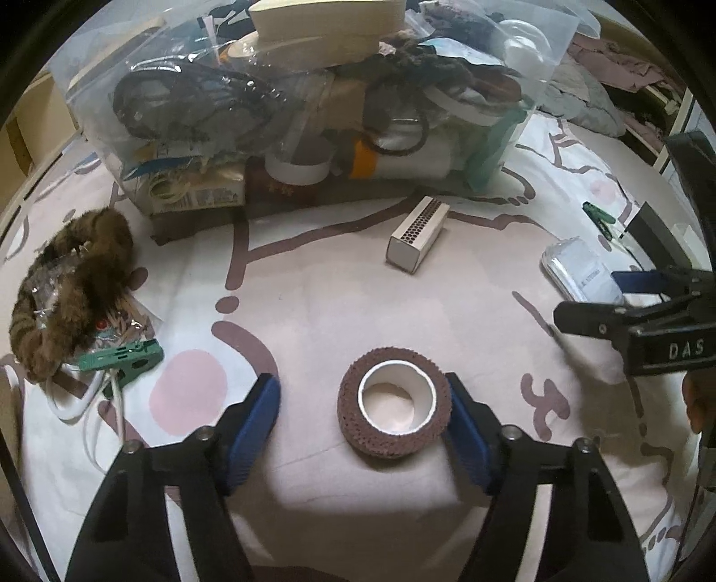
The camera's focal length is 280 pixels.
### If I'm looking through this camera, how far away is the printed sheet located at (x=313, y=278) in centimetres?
15.2 cm

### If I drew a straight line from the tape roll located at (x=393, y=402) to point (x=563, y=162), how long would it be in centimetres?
42.4 cm

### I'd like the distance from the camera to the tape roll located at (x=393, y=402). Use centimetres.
11.6 cm

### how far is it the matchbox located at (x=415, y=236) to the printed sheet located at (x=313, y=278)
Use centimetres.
6.1 cm

